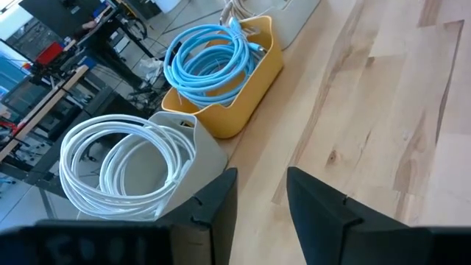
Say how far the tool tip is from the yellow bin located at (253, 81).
10.8 in
